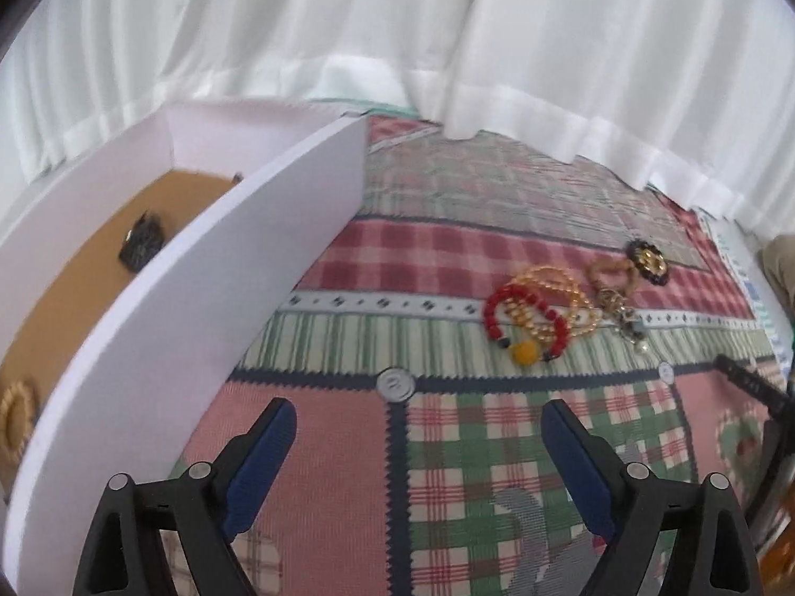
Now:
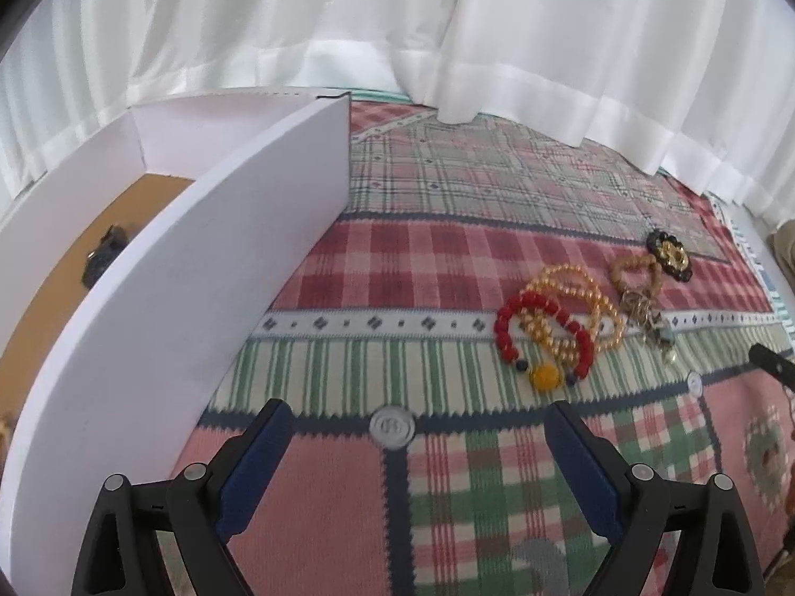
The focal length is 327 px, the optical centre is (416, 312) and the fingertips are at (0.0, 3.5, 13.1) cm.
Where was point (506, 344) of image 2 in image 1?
[492, 325]
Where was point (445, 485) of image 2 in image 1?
[438, 435]
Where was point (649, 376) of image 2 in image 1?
[620, 361]
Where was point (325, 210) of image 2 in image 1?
[343, 211]
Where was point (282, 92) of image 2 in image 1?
[313, 108]
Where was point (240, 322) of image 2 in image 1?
[268, 300]
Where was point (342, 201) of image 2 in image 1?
[357, 204]
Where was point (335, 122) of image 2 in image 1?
[358, 137]
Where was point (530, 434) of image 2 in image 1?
[511, 399]
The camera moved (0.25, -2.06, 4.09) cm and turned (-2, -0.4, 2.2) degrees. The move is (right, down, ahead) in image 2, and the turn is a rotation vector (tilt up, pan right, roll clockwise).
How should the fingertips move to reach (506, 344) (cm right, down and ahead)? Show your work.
Same point in image 1: (492, 325)
Lens distortion: small
Corrected for the turn = (492, 325) rotated by (2, 0.4, -2.2) degrees = (495, 311)
Shift in y = 311 - 344 = -33 px
Pixels from centre = 311 - 312 = -1 px
Depth = (focal length * move down - pixels from centre * move ahead) / shift = (327 * (-2.06) - (-1) * 4.09) / (-33) = (-673.62 - (-4.09)) / (-33) = -669.53 / (-33) = 20.3 cm
Right of the camera ~ 5.8 cm
Down from the camera ~ 2.0 cm
From the fingertips = (right, down, depth) - fingertips = (5.8, 2.0, 20.3) - (0.0, 3.5, 13.1) = (5.8, -1.5, 7.2) cm
Between the fingers? no
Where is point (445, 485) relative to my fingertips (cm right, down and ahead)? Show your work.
Same point in image 1: (438, 435)
Lens distortion: too large to triangulate
Depth by eye ~ 14.7 cm
Right of the camera ~ 1.5 cm
Down from the camera ~ 8.6 cm
From the fingertips = (right, down, depth) - fingertips = (1.5, 8.6, 14.7) - (0.0, 3.5, 13.1) = (1.5, 5.1, 1.6) cm
Between the fingers? no
